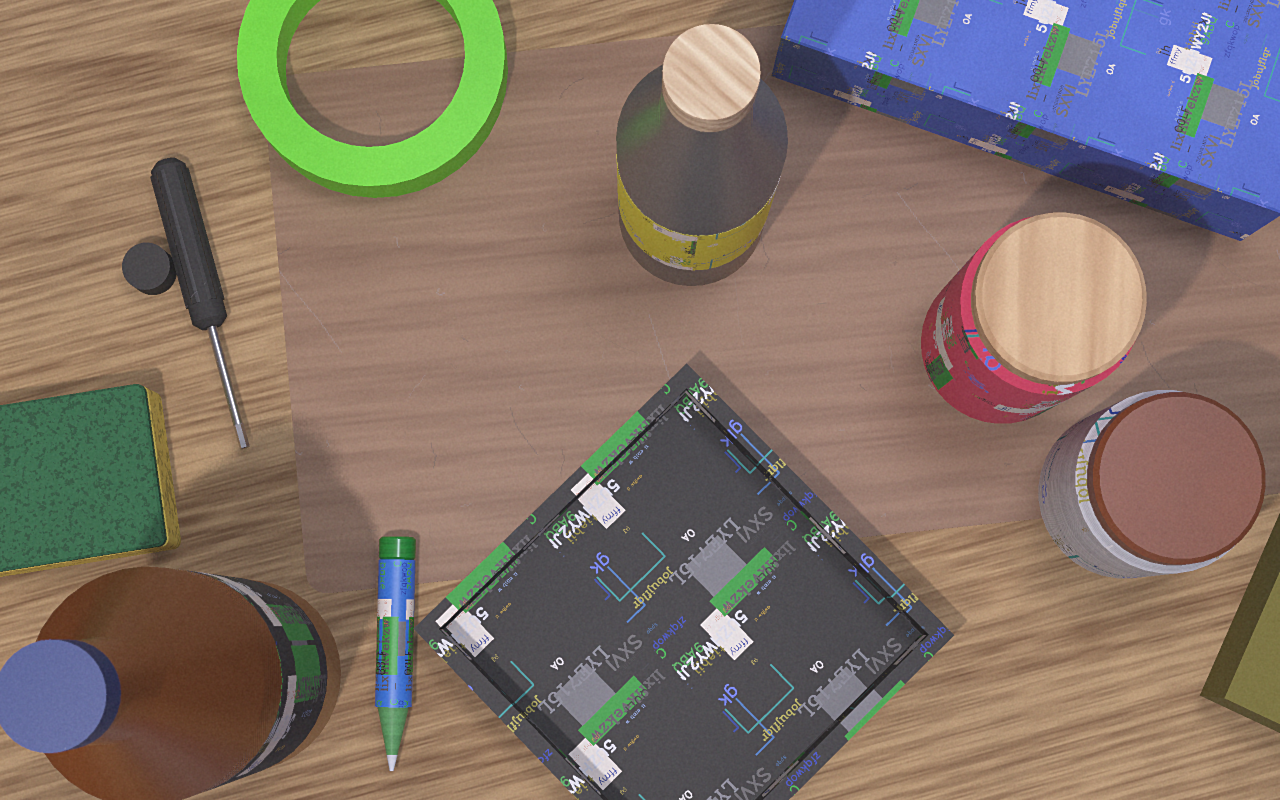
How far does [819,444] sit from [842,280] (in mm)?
68

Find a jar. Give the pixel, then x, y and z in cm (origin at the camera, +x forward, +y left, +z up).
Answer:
[1034,318], at (76.7, -13.7, 2.8)

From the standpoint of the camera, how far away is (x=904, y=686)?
34.96 inches

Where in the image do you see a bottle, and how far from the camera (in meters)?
[699, 158], 0.728 meters

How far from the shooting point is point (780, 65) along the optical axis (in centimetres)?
89.2

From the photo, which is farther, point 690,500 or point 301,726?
point 690,500

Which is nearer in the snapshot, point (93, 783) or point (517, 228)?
point (93, 783)

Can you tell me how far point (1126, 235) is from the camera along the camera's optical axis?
90.7cm

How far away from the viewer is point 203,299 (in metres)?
0.889

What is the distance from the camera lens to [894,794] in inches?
34.79

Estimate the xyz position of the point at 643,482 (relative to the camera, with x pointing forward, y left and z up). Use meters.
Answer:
(0.893, -0.001, -0.033)

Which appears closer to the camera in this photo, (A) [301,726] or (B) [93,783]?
(B) [93,783]

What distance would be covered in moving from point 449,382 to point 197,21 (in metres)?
0.184

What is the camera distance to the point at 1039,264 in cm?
76.9

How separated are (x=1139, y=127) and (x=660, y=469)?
0.758 feet

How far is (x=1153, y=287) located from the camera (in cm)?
90.5

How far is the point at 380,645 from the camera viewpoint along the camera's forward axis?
876mm

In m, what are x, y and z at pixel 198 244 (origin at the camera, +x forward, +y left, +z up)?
(0.892, 0.178, 0.063)

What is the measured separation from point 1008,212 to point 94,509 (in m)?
0.386
